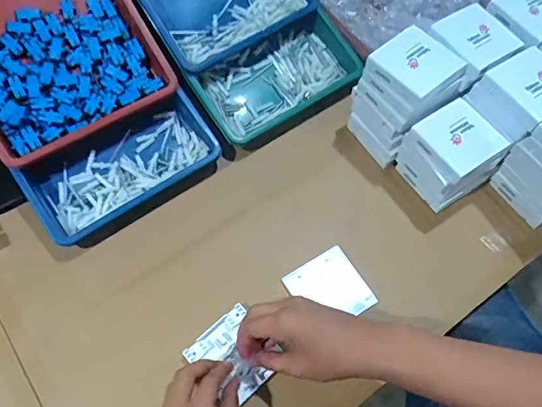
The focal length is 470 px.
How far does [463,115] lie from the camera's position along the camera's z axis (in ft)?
1.88

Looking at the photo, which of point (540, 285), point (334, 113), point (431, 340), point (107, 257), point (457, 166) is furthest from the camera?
point (540, 285)

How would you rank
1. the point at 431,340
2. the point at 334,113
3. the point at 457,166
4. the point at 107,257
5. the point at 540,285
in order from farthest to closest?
the point at 540,285, the point at 334,113, the point at 107,257, the point at 457,166, the point at 431,340

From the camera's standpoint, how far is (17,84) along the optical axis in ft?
1.93

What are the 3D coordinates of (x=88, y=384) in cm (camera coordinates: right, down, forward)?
(-21.4, 21.2, 55.5)

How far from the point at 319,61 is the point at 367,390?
0.45m

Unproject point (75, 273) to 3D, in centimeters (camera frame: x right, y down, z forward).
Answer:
(-24.3, 8.7, 58.9)

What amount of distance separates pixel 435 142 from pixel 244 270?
306 millimetres

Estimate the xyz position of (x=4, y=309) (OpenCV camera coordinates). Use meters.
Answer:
(-0.314, 0.125, 0.559)

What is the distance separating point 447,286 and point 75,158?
53.0 centimetres

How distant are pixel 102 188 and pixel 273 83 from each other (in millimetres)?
281

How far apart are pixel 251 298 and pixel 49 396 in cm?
27.4

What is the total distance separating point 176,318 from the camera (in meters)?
0.63

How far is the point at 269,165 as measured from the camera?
670mm

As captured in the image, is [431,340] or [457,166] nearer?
[431,340]

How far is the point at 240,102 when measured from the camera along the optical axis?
0.68 metres

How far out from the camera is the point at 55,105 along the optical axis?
0.60 metres

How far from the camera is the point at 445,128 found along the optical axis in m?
0.57

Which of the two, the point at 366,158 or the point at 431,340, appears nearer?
the point at 431,340

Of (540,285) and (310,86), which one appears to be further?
(540,285)

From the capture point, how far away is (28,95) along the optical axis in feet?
1.94

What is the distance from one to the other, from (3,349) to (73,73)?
1.131 feet

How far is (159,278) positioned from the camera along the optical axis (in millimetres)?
635
